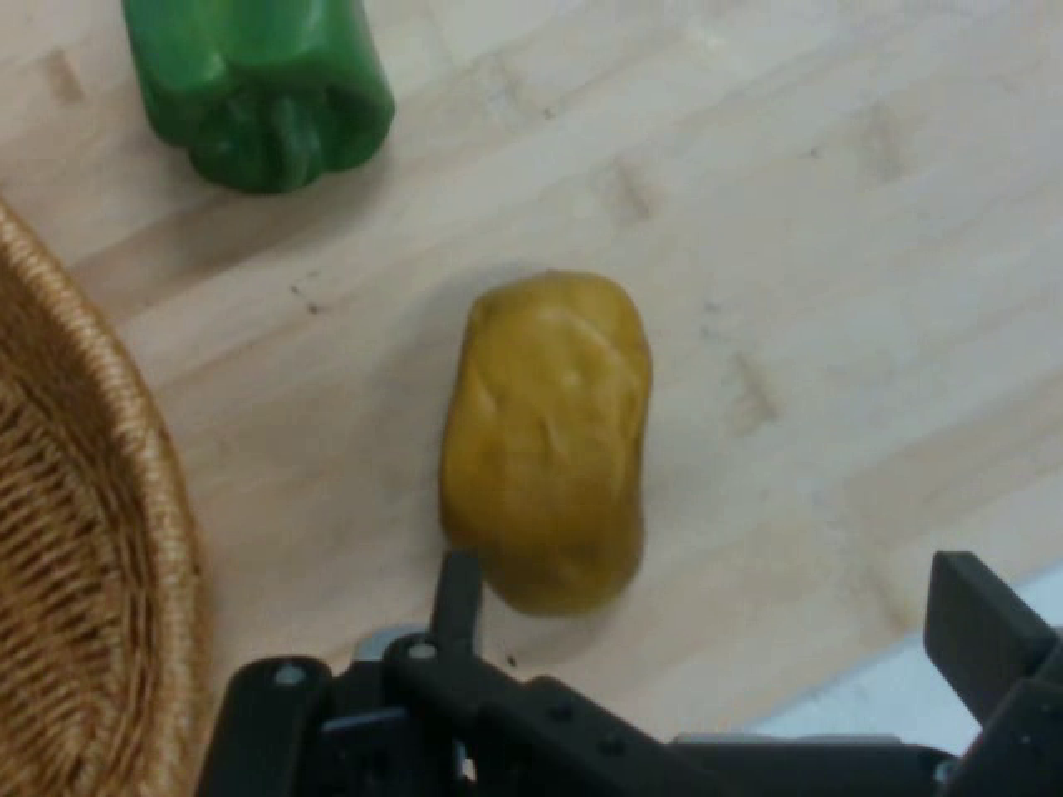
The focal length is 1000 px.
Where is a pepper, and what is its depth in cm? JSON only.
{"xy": [259, 85], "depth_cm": 26.1}
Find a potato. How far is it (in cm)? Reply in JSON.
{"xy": [547, 439], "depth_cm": 25.0}
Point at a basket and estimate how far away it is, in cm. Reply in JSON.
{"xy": [83, 567], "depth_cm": 29.8}
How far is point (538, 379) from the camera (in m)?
0.253
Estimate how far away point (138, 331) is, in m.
0.311
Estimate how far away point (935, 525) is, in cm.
29.1
